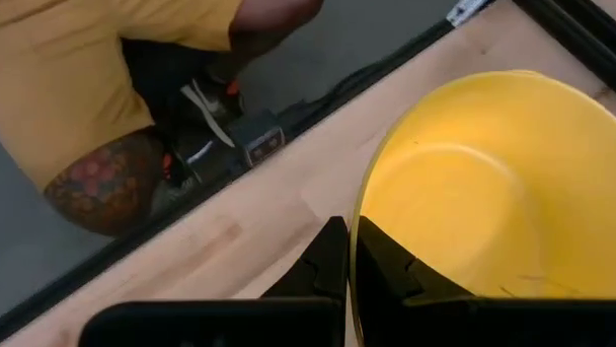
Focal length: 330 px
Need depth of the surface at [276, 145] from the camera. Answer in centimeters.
34.9 cm
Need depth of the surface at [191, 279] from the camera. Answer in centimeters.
32.5 cm
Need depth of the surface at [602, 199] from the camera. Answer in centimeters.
12.4 cm
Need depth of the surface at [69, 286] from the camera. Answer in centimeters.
31.6 cm
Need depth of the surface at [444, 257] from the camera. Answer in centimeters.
13.6 cm
